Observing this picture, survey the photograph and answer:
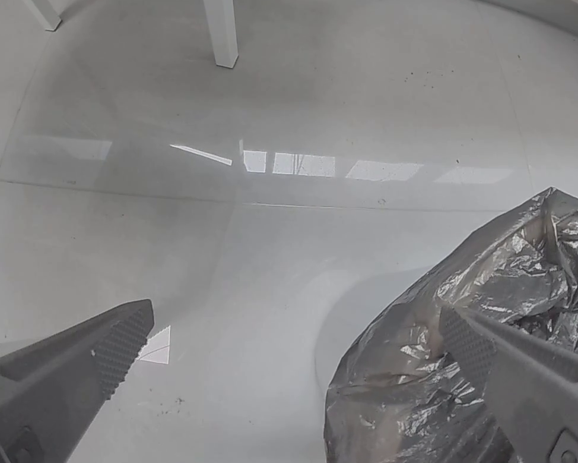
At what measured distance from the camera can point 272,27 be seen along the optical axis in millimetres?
401

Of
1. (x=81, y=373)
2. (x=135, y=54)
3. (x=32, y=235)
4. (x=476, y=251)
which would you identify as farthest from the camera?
(x=135, y=54)

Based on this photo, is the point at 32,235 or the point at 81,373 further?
the point at 32,235

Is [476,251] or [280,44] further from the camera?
[280,44]

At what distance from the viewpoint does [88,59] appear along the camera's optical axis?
0.365 meters

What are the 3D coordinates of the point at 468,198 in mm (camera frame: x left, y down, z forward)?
(-251, -37, 394)

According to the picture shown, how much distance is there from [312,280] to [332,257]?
3.6 centimetres

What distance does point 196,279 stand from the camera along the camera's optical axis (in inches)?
13.56

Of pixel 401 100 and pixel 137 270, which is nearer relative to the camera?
pixel 137 270

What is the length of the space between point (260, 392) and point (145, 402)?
0.427 ft

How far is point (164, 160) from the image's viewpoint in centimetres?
35.9

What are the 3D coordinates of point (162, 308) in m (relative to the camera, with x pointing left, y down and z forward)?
(0.140, 0.090, 0.337)

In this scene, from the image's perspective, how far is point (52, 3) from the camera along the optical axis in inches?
14.51

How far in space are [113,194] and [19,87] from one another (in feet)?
0.865

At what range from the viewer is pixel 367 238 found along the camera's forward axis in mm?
372

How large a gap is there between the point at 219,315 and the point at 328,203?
0.593 ft

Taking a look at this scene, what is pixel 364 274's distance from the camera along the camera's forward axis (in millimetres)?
365

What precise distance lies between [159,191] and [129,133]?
9.3cm

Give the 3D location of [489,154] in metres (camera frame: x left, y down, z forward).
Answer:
(-0.307, -0.104, 0.408)

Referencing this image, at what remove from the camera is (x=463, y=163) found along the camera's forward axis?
0.401 meters

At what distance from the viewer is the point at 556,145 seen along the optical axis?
42.8 cm

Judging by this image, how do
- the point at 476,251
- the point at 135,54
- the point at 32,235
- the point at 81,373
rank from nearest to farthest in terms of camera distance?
the point at 81,373, the point at 476,251, the point at 32,235, the point at 135,54

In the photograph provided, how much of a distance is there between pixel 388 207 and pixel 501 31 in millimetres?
478
